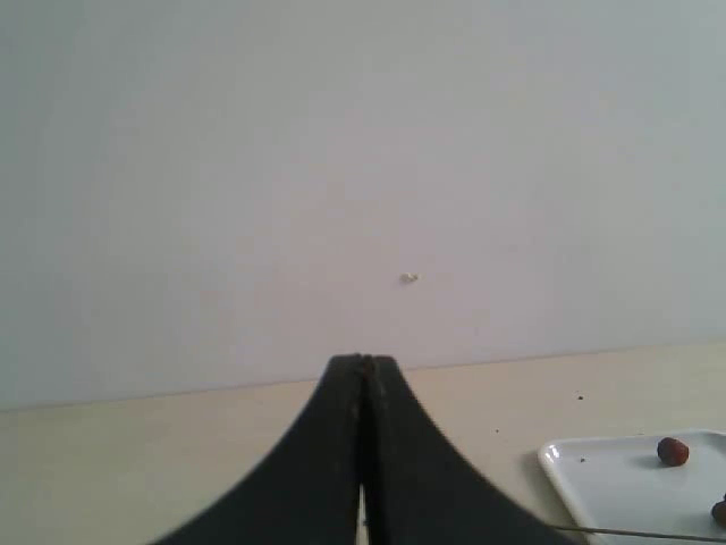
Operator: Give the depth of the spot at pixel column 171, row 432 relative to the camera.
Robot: 58.7 centimetres
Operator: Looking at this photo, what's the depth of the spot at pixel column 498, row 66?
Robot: 61.6 centimetres
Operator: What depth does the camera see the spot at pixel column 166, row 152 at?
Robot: 58.8 centimetres
